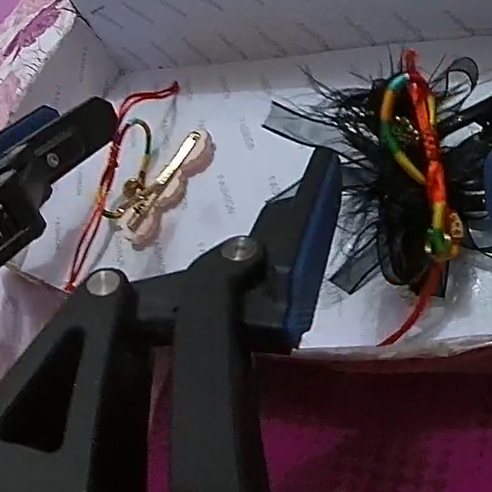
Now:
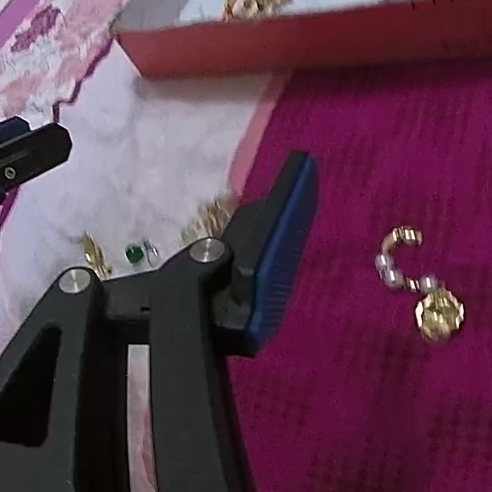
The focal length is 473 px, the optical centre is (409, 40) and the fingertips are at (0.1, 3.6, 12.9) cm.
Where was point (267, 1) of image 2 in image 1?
[149, 202]
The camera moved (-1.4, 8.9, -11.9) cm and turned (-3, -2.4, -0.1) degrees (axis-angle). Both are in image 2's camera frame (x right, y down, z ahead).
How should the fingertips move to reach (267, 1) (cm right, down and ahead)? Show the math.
Same point in image 1: (149, 202)
Lens distortion: too large to triangulate
Estimated depth: about 30.8 cm
Right of the camera: about -9.6 cm
Down from the camera: about -2.6 cm
Offset = (right, down, depth) - fingertips = (-9.6, -2.6, 30.8) - (0.1, 3.6, 12.9) = (-9.7, -6.2, 17.9) cm
Would closing now pinch that exact spot? no
